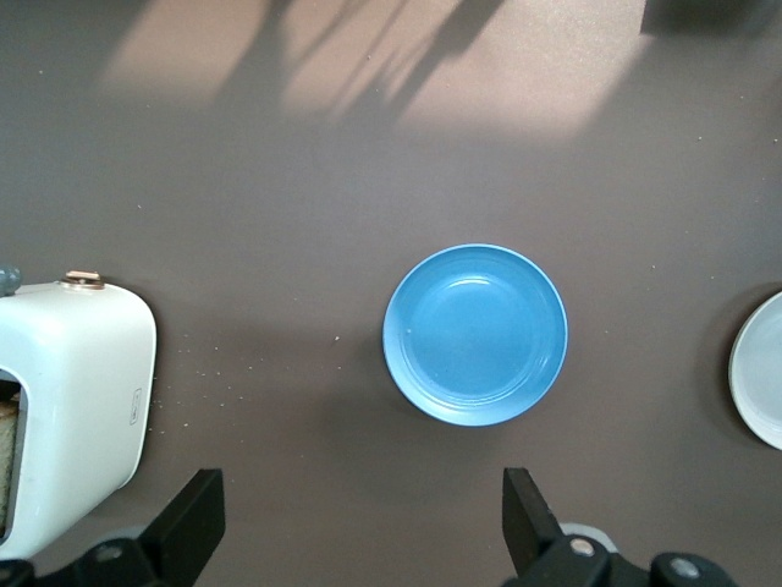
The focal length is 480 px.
Does moving the white toaster to the image centre require increasing its x-coordinate?
Yes.
After mirroring the image left-to-right, is the white toaster on the left or right side?
Right.
